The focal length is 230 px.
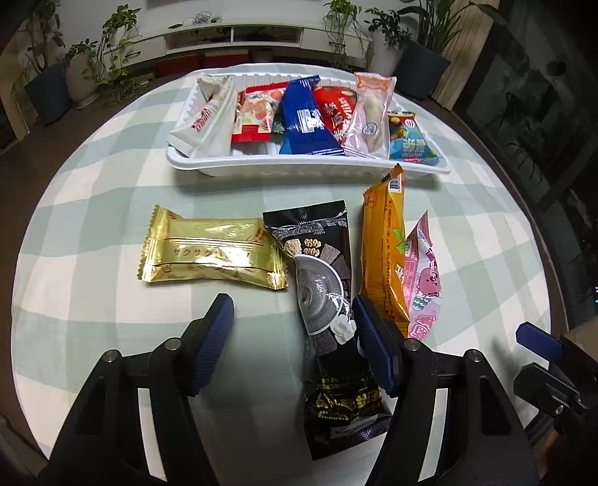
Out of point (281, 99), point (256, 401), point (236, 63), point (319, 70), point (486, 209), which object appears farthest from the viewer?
point (236, 63)

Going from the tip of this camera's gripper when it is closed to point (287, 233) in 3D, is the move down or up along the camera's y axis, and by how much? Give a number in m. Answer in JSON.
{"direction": "up", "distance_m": 0.039}

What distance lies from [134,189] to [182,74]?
183.2 centimetres

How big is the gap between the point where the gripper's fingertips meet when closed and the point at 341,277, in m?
0.035

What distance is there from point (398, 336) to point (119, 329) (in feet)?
0.503

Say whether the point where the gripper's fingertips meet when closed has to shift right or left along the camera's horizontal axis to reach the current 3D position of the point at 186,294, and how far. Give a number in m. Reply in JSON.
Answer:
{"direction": "left", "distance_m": 0.064}

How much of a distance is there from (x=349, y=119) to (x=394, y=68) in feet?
6.645

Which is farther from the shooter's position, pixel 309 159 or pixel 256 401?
pixel 309 159

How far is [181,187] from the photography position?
0.167 meters

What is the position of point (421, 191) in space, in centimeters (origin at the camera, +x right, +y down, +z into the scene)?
(13.4, -5.1, 21.1)

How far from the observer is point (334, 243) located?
0.405 ft

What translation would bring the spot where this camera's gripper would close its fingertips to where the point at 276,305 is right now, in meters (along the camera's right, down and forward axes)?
(-0.010, 0.005, 0.005)

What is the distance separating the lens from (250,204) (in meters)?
0.169

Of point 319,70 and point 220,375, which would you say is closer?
point 220,375

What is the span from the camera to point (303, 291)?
113 millimetres

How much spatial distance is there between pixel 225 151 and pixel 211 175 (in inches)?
0.91

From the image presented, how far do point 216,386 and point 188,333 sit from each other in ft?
0.154

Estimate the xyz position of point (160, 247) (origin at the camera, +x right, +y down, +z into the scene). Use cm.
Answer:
(-7.9, 0.4, 12.2)

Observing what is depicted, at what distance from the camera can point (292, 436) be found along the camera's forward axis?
0.094 m

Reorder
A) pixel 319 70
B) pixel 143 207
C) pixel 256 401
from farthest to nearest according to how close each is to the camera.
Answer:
1. pixel 319 70
2. pixel 143 207
3. pixel 256 401

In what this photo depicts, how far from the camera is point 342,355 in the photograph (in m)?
0.095

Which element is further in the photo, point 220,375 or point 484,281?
point 484,281

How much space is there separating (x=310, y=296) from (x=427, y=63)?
7.307 ft

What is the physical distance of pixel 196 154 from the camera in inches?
6.10

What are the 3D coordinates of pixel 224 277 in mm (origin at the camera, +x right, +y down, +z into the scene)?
(-40, 22, 131)

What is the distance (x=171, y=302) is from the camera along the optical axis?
0.402 feet

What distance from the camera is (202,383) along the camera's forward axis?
0.068 meters
